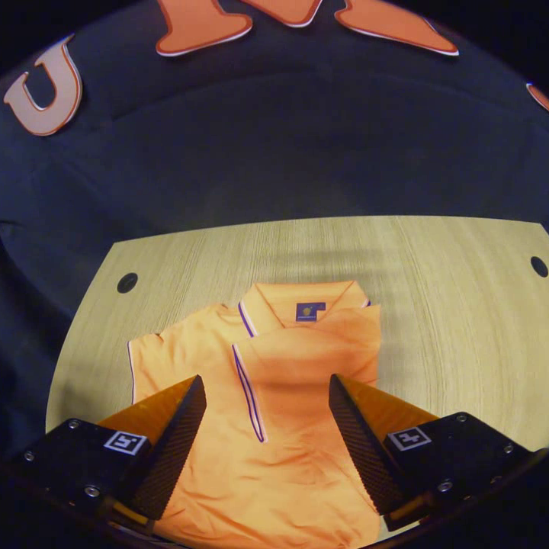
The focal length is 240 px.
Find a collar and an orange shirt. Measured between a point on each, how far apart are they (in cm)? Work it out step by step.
Collar: pixel (277, 306), depth ~ 34.4 cm
Orange shirt: pixel (270, 387), depth ~ 26.9 cm
Gap in the image plane ~ 10.6 cm
Depth gap = 34.4 - 26.9 = 7.5 cm
Total distance = sqrt(gap in the image plane**2 + depth gap**2) = sqrt(10.6**2 + 7.5**2) = 13.0 cm
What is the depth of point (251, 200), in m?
0.404
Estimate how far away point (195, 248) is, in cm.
47.1
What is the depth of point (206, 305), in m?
0.376
